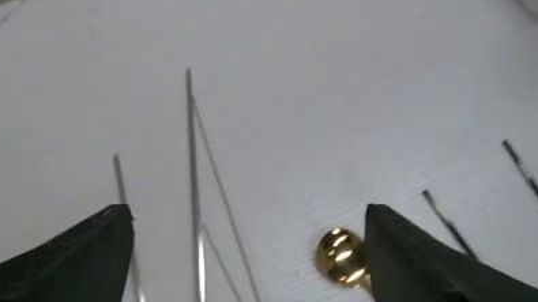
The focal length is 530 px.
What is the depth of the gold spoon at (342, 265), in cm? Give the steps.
Physical size ~ 4.5 cm
Opposite edges: (335, 229), (346, 286)
Size in pixels = sqrt((346 - 335)**2 + (286 - 229)**2) = 58 px
Depth = focal length * physical size / size in pixels = 530 * 4.5 / 58 = 41.1 cm
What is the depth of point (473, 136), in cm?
46.7
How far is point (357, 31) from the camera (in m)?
0.512
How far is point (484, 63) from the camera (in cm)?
49.8
